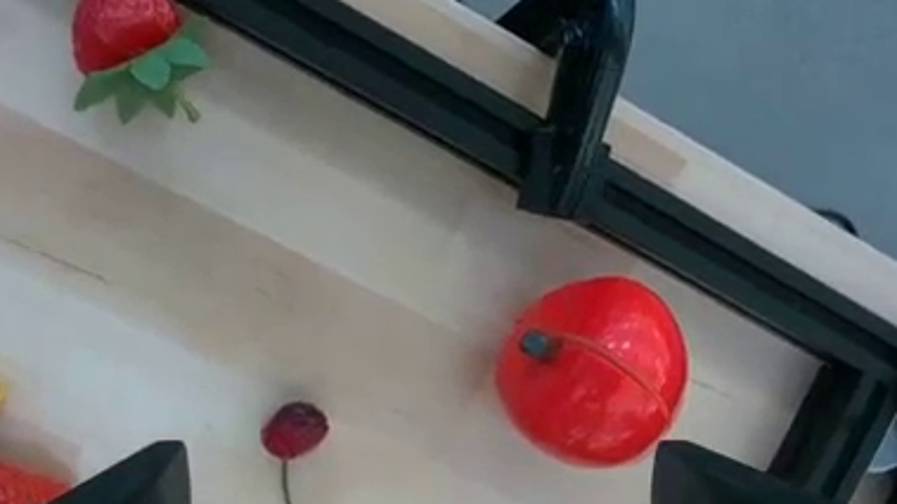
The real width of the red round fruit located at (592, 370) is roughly 56 millimetres.
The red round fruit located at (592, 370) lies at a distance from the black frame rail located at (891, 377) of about 128 millimetres.
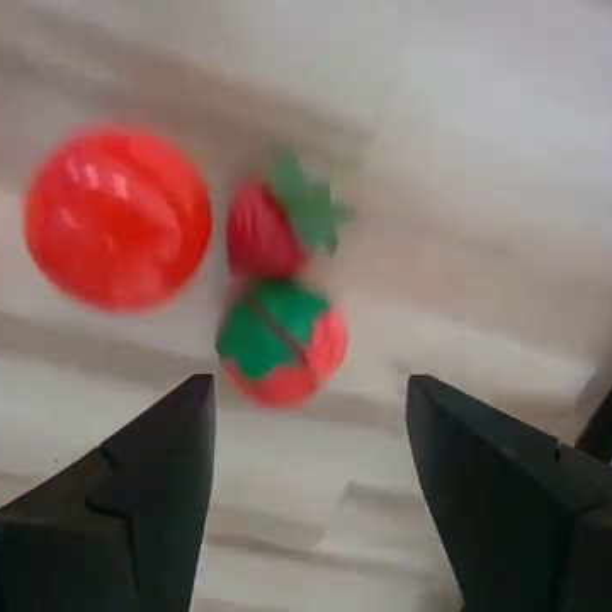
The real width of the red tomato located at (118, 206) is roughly 51 millimetres.
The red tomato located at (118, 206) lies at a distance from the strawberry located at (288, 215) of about 50 millimetres.
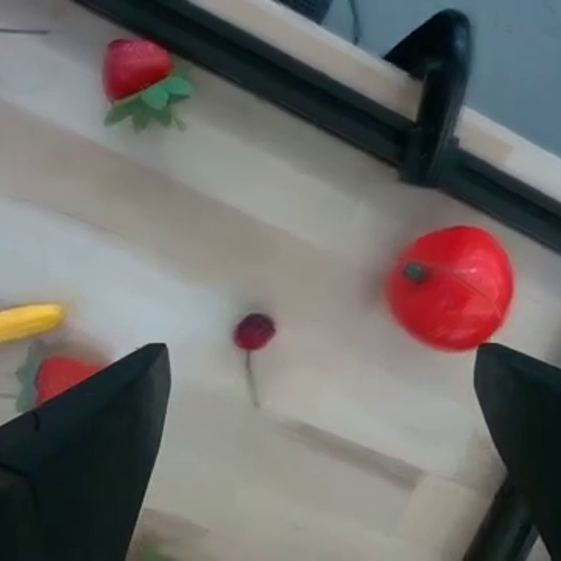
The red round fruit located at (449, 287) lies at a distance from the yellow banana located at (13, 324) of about 200 millimetres.
